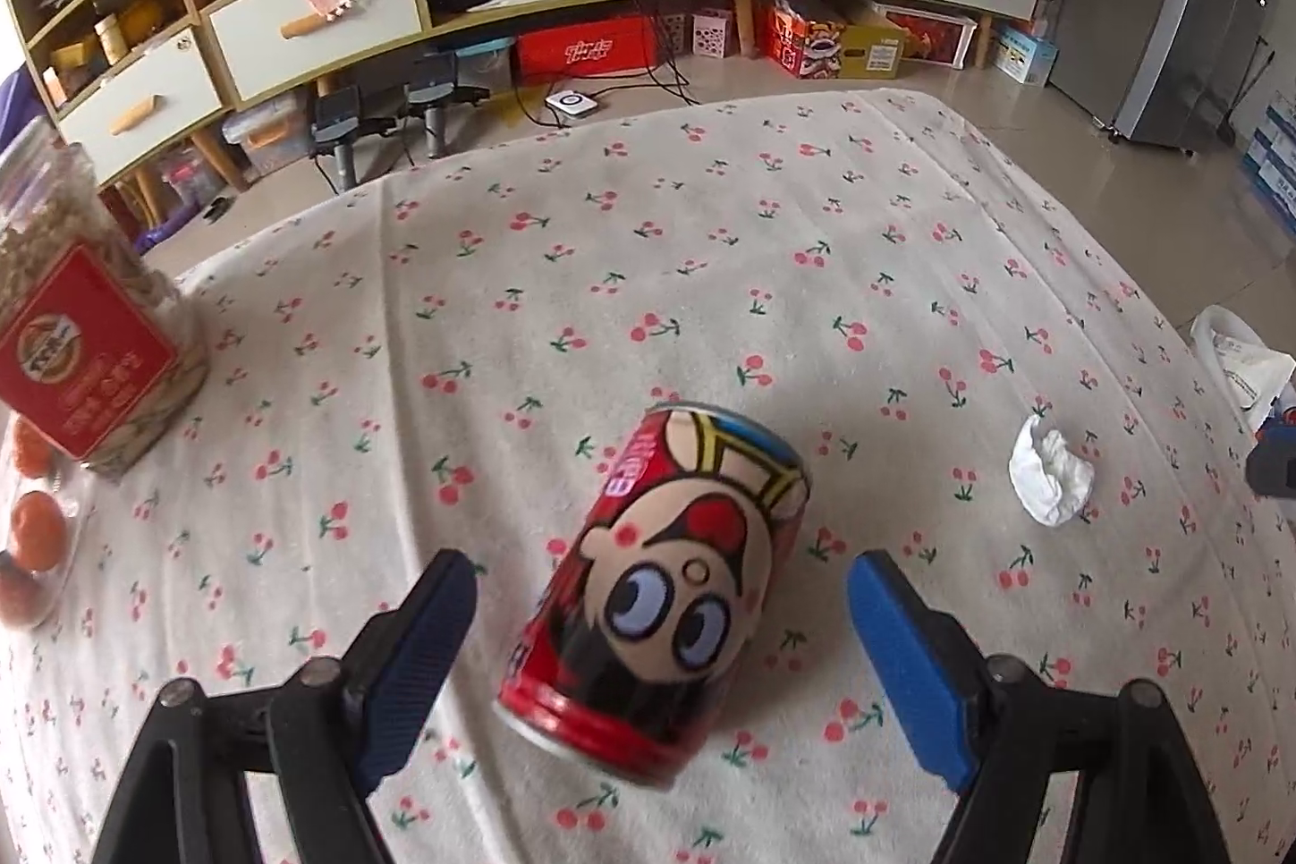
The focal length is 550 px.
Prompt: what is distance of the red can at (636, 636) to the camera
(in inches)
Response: 4.1 inches.

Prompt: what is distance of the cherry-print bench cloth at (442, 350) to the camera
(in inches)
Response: 7.7 inches.

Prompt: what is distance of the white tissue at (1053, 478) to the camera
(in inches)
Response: 5.9 inches.

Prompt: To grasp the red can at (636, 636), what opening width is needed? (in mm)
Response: 45 millimeters.

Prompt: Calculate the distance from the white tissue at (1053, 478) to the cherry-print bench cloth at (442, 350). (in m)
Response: 0.224 meters.

